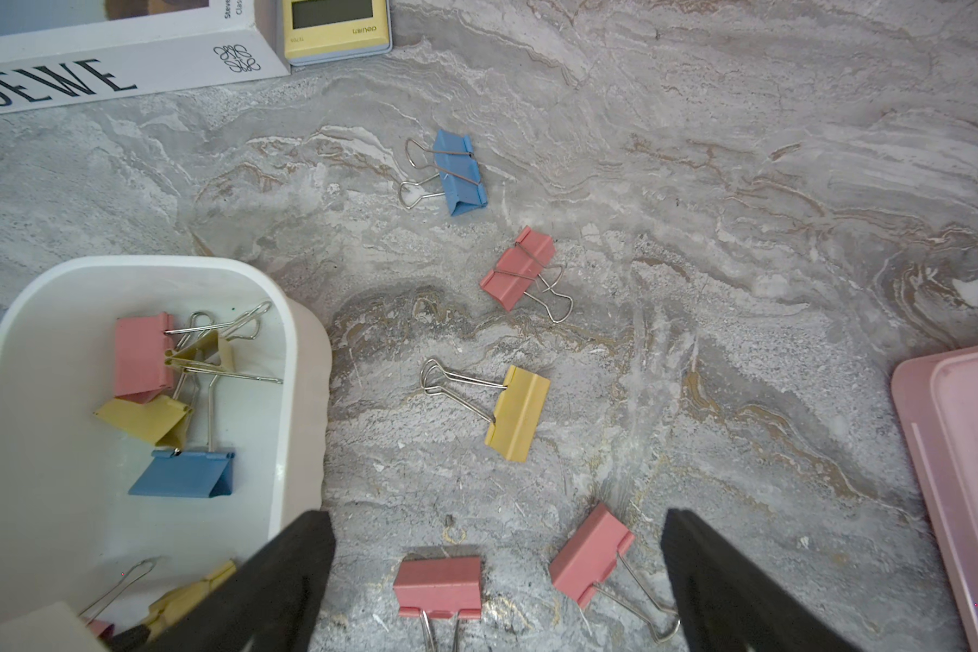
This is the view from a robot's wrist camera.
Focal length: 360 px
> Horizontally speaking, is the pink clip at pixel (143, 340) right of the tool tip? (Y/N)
N
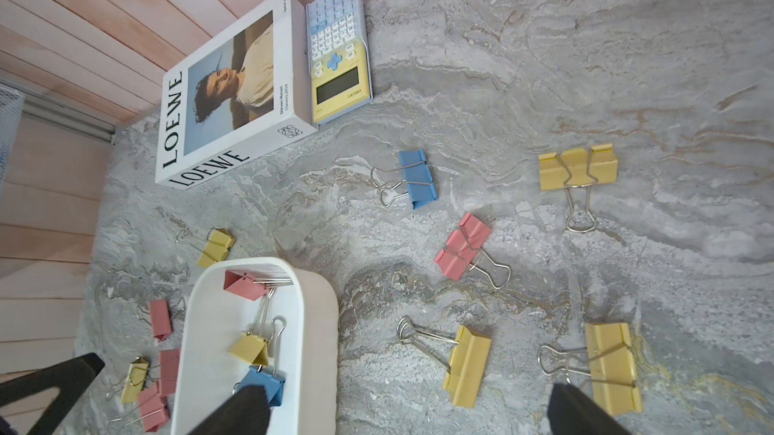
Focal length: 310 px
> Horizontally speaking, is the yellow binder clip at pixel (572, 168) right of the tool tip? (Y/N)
Y
